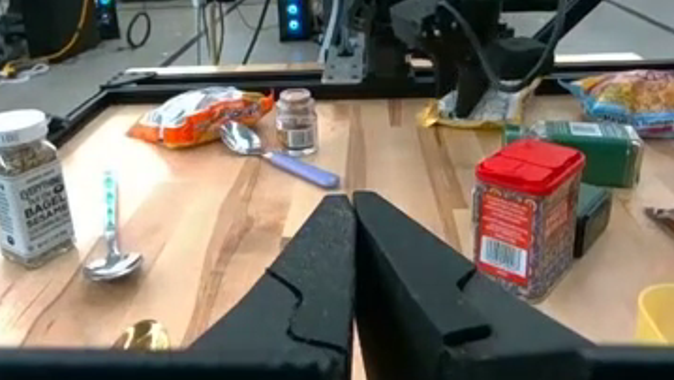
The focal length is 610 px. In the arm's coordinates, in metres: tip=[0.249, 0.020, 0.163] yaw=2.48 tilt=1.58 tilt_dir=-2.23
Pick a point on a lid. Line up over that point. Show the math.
Lid: at (532, 164)
Where the gripper would land: below the image
Offset right in the image: about 0.126 m
Offset up in the image: about 0.240 m
Image right, in the arm's axes = (cos(yaw), sin(yaw)) = (cos(2.48), sin(2.48)) = (-0.789, 0.614)
Image up, in the arm's axes = (-sin(yaw), cos(yaw)) = (-0.614, -0.789)
Move = offset right * image right + offset up * image up = 0.126 * (-0.789, 0.614) + 0.240 * (-0.614, -0.789) = (-0.247, -0.112) m
Target = tip + move = (0.249, 0.020) + (-0.247, -0.112) = (0.002, -0.092) m
Length of the move = sqrt((-0.247)^2 + (-0.112)^2) = 0.271 m
Already lined up (within 0.02 m)? 0.271 >= 0.02, so no
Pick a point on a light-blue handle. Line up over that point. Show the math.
Light-blue handle: at (314, 174)
Where the gripper would land: below the image
Offset right in the image: about -0.007 m
Offset up in the image: about 0.411 m
Image right, in the arm's axes = (cos(yaw), sin(yaw)) = (cos(2.48), sin(2.48)) = (-0.789, 0.614)
Image up, in the arm's axes = (-sin(yaw), cos(yaw)) = (-0.614, -0.789)
Move = offset right * image right + offset up * image up = -0.007 * (-0.789, 0.614) + 0.411 * (-0.614, -0.789) = (-0.247, -0.329) m
Target = tip + move = (0.249, 0.020) + (-0.247, -0.329) = (0.002, -0.309) m
Length of the move = sqrt((-0.247)^2 + (-0.329)^2) = 0.411 m
Already lined up (within 0.02 m)? 0.411 >= 0.02, so no
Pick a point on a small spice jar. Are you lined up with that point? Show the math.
Small spice jar: at (21, 168)
Where the gripper would land: below the image
Offset right in the image: about -0.212 m
Offset up in the image: about 0.291 m
Image right, in the arm's axes = (cos(yaw), sin(yaw)) = (cos(2.48), sin(2.48)) = (-0.789, 0.614)
Image up, in the arm's axes = (-sin(yaw), cos(yaw)) = (-0.614, -0.789)
Move = offset right * image right + offset up * image up = -0.212 * (-0.789, 0.614) + 0.291 * (-0.614, -0.789) = (-0.011, -0.360) m
Target = tip + move = (0.249, 0.020) + (-0.011, -0.360) = (0.238, -0.340) m
Length of the move = sqrt((-0.011)^2 + (-0.360)^2) = 0.360 m
Lined up (within 0.02 m)? 0.360 >= 0.02, so no
